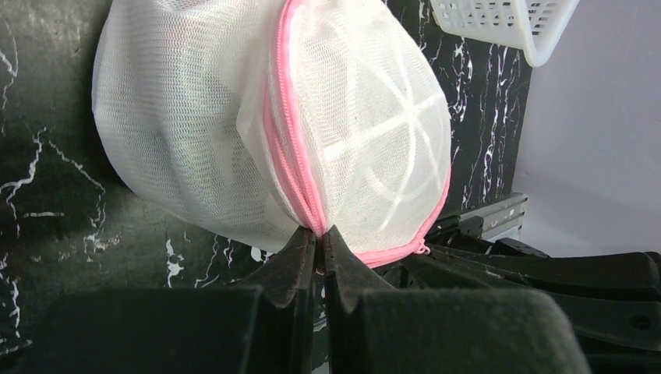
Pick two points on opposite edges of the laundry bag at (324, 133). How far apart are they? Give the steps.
True size ≈ 18.1 cm
Edges: (99, 133), (450, 133)
Size in pixels = 450 − 99 = 351 px
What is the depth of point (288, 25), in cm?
12.0
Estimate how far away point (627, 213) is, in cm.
53.6
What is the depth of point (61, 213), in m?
0.18
